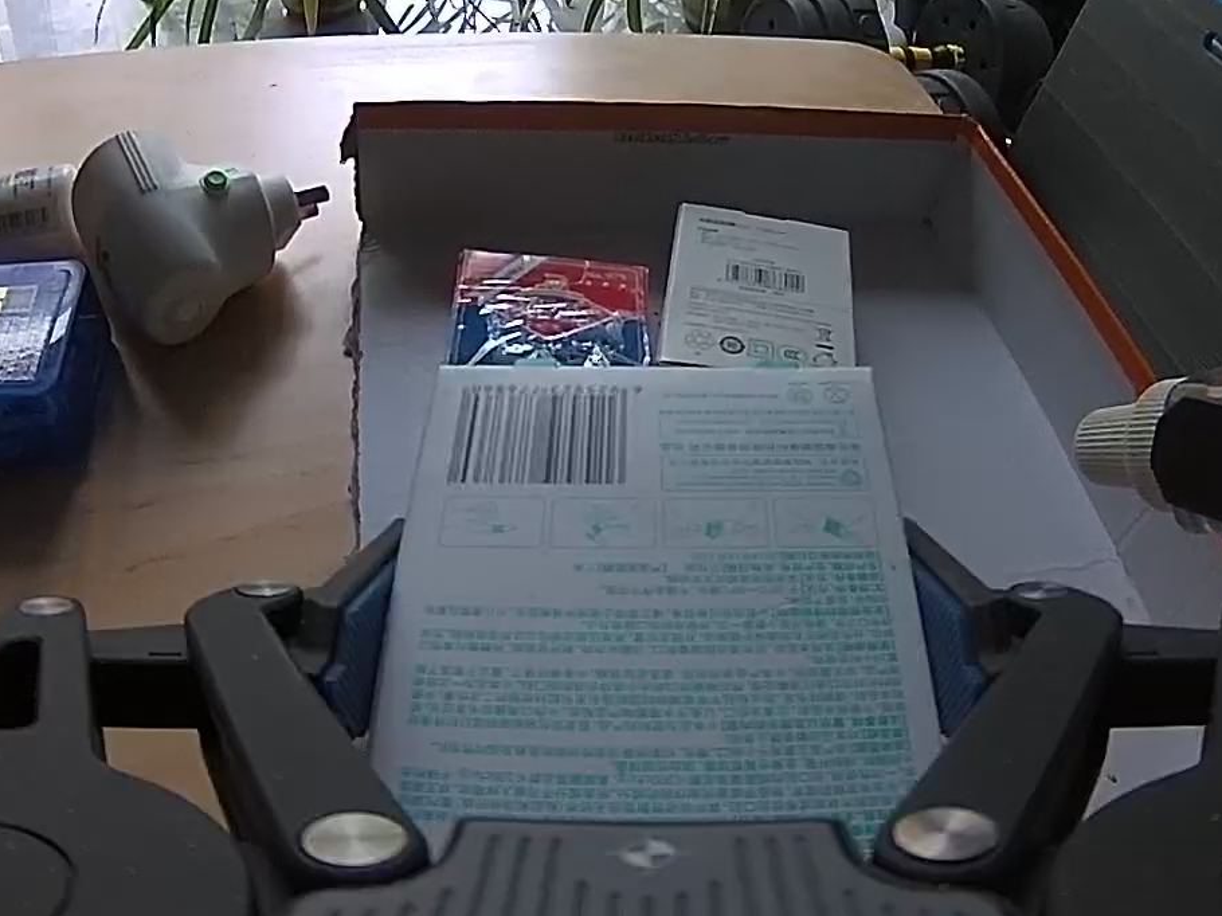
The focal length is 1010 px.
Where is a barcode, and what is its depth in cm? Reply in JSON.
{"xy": [541, 435], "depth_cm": 14.0}
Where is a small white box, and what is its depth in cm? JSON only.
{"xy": [762, 285], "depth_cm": 30.7}
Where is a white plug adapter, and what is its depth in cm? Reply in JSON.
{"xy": [177, 235], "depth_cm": 26.9}
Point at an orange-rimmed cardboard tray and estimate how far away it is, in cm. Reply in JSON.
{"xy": [1064, 255], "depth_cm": 31.3}
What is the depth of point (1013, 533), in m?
0.282
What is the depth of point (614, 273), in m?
0.312
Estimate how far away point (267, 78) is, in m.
0.411
